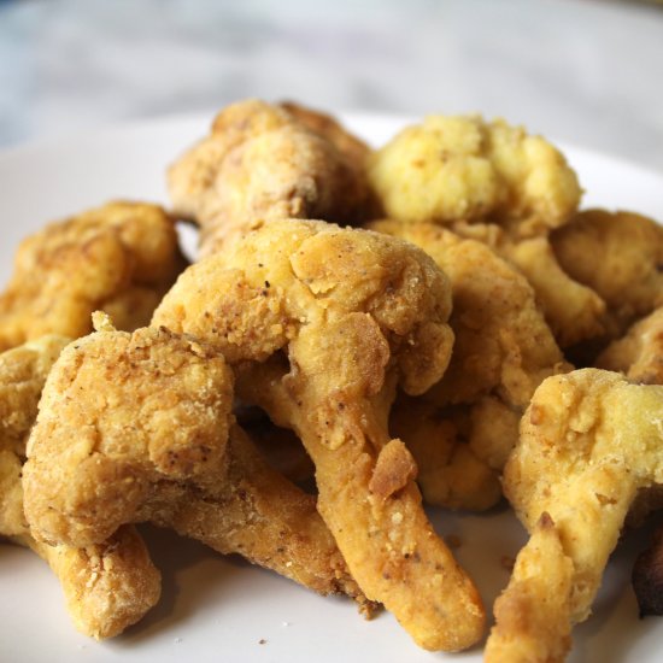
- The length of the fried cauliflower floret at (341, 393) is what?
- around 0.068 m
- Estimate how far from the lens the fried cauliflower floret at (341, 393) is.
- around 0.219 m
